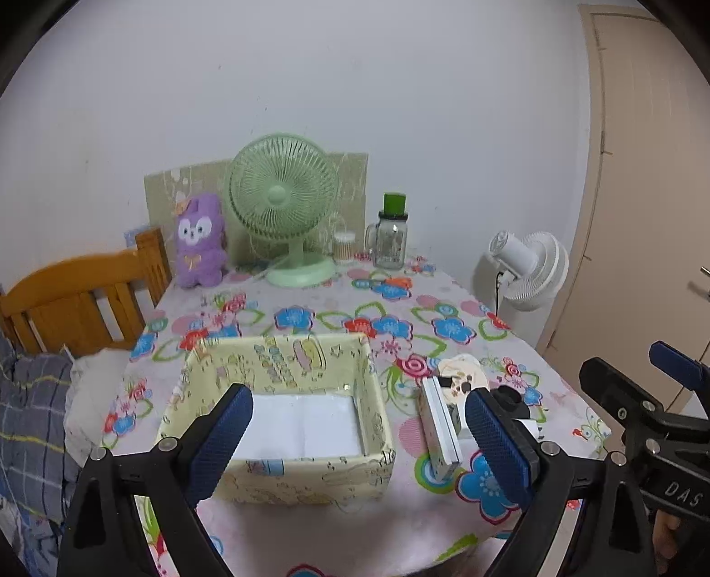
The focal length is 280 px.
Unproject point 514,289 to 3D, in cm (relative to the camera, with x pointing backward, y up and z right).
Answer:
(-81.7, 0.6, 52.5)

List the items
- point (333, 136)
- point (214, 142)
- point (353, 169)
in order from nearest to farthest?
point (214, 142) → point (333, 136) → point (353, 169)

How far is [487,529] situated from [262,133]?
2.695 ft

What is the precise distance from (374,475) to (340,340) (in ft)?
0.494

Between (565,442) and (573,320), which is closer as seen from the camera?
(565,442)

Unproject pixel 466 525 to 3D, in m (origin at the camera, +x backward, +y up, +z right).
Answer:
(-0.180, -0.226, 0.109)

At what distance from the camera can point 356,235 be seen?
78.1 centimetres

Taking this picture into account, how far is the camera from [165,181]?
55.1 cm

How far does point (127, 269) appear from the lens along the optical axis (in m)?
0.564

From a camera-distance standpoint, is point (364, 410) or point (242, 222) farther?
point (242, 222)

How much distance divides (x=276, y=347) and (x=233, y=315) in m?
0.247

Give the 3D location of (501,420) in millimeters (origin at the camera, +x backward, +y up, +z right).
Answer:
(-78, -45, 51)

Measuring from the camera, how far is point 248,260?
717 millimetres

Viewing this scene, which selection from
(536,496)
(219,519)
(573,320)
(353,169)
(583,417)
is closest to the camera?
(536,496)

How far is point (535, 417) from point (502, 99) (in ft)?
3.040

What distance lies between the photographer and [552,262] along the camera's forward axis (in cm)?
70.4

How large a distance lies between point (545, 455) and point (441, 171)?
2.736 ft

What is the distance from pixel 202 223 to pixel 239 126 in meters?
0.254

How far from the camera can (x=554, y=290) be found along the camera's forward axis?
0.694 m

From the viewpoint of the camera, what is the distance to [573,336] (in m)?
1.057

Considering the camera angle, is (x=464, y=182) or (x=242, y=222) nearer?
(x=242, y=222)

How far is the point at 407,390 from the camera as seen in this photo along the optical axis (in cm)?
35.2

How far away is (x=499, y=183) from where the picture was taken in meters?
0.827
